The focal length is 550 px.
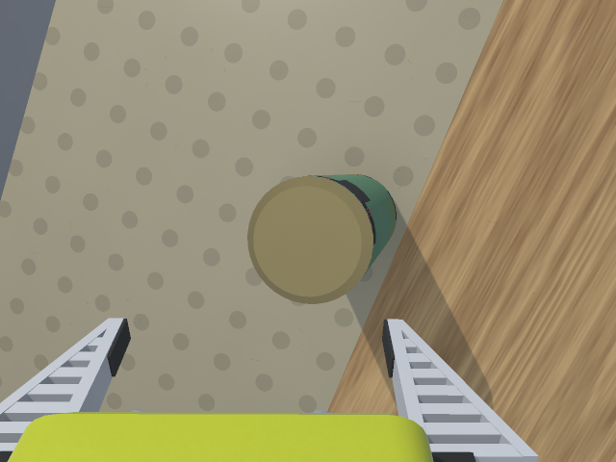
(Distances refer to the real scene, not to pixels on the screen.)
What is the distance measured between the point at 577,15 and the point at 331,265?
0.711 ft

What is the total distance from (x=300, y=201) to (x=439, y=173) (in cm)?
14.5

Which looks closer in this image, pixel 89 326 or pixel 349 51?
pixel 349 51

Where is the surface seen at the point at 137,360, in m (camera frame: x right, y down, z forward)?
(-0.124, 0.094, 0.399)

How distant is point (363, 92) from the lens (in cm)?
34.2

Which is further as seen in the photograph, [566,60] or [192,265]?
[192,265]

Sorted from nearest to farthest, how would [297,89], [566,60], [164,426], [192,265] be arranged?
[164,426]
[566,60]
[297,89]
[192,265]

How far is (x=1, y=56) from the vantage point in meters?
1.154

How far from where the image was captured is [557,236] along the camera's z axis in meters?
0.325

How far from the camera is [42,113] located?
39.5 centimetres

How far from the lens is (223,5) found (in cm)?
35.6

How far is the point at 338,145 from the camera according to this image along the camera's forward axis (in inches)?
13.73

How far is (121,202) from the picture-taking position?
388mm

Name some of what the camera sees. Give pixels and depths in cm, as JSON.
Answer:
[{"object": "can", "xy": [320, 235], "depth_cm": 22.0}]

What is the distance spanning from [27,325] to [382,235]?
12.00 inches

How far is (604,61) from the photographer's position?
0.309 m

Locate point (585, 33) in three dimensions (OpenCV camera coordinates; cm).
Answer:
(15.7, -11.2, 31.0)

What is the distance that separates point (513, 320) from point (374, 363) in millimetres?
91
